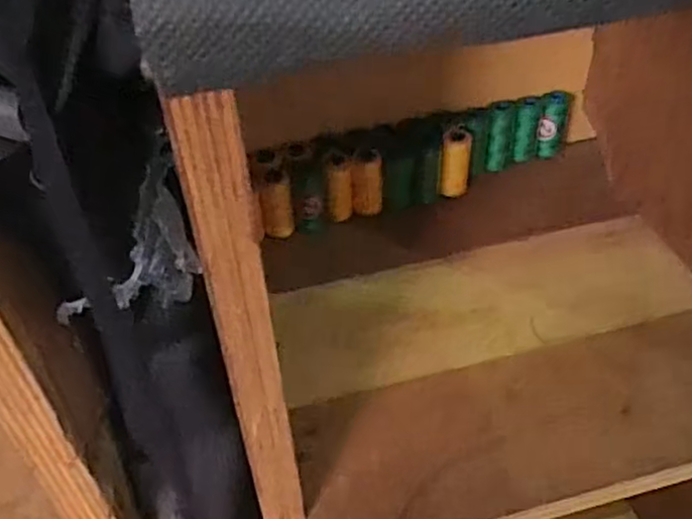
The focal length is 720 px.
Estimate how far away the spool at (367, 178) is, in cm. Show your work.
Opposite edges: (366, 148), (368, 216)
Real size ≈ 5.4 cm
Size in the image = √((368 − 366)² + (216 − 148)²) = 68 px
Distance = focal length × real size / size in the image = 720 × 5.4 / 68 = 57.2 cm
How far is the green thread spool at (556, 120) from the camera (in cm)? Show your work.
Opposite edges: (558, 90), (547, 158)
Real size ≈ 6.0 cm
Size in the image = √((558 − 547)² + (158 − 90)²) = 69 px
Distance = focal length × real size / size in the image = 720 × 6.0 / 69 = 62.6 cm
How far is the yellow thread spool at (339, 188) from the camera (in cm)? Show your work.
Opposite edges: (337, 153), (341, 222)
Real size ≈ 5.5 cm
Size in the image = √((341 − 337)² + (222 − 153)²) = 69 px
Distance = focal length × real size / size in the image = 720 × 5.5 / 69 = 57.4 cm
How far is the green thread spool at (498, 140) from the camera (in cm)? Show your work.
Opposite edges: (502, 101), (498, 171)
Real size ≈ 6.0 cm
Size in the image = √((502 − 498)² + (171 − 101)²) = 70 px
Distance = focal length × real size / size in the image = 720 × 6.0 / 70 = 61.7 cm
